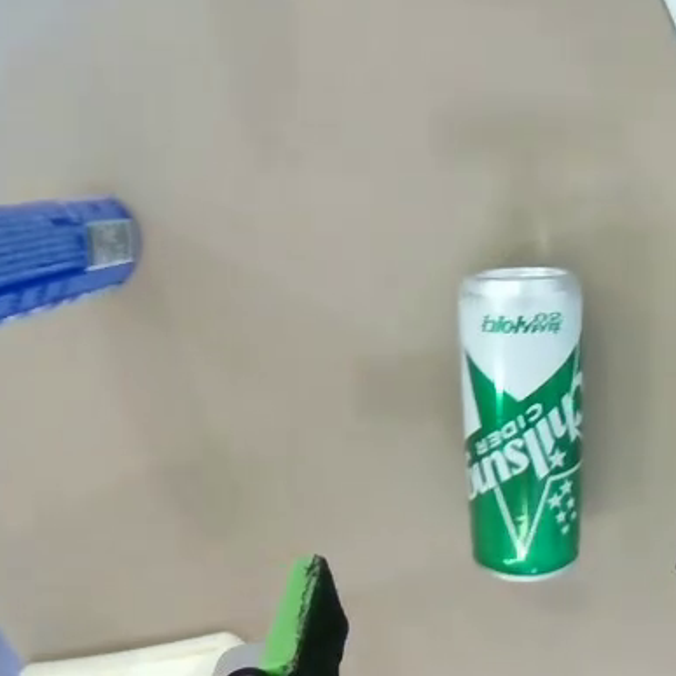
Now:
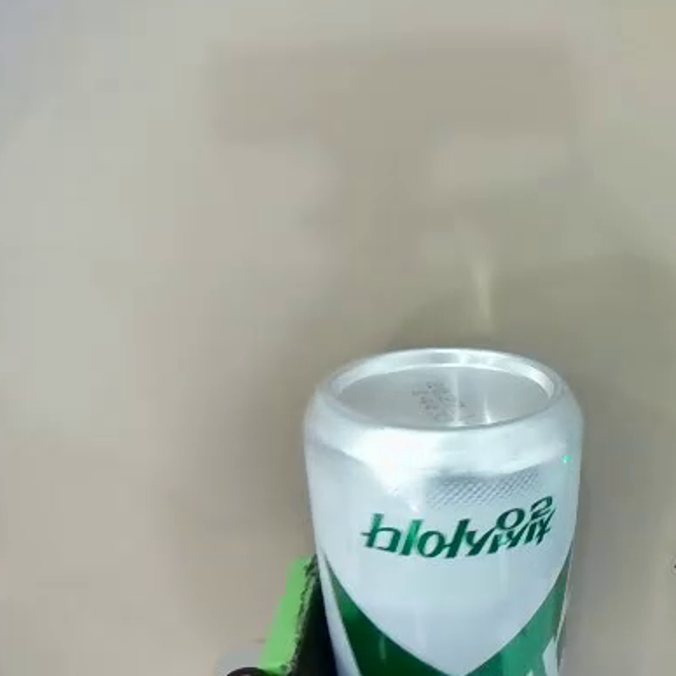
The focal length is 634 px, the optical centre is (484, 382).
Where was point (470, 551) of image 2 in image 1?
[524, 330]
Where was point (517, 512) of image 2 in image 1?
[543, 315]
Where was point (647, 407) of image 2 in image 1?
[632, 301]
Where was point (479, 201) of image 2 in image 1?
[540, 199]
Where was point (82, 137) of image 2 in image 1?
[350, 168]
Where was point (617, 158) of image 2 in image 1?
[606, 176]
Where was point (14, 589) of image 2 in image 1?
[277, 412]
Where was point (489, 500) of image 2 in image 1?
[532, 308]
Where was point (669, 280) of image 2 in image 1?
[638, 234]
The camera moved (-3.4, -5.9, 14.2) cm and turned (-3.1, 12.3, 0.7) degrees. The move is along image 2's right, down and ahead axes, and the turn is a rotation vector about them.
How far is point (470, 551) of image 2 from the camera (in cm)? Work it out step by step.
In image 1: (524, 330)
Lens distortion: small
Without the rotation = (524, 330) rotated by (3.1, -12.3, -0.7) degrees = (386, 295)
Parallax in y = 295 - 551 = -256 px
Pixels from centre = 295 - 382 = -87 px
Depth = (focal length × move down - pixels from centre × move ahead) / parallax = (634 × (-5.9) - (-87) × 14.2) / (-256) = (-3740.6 - (-1235.4)) / (-256) = -2505.2 / (-256) = 9.8 cm
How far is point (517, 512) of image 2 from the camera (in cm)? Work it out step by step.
In image 1: (543, 315)
Lens distortion: small
Without the rotation = (543, 315) rotated by (3.1, -12.3, -0.7) degrees = (405, 280)
Parallax in y = 280 - 512 = -232 px
Pixels from centre = 280 - 382 = -102 px
Depth = (focal length × move down - pixels from centre × move ahead) / parallax = (634 × (-5.9) - (-102) × 14.2) / (-232) = (-3740.6 - (-1448.4)) / (-232) = -2292.2 / (-232) = 9.9 cm
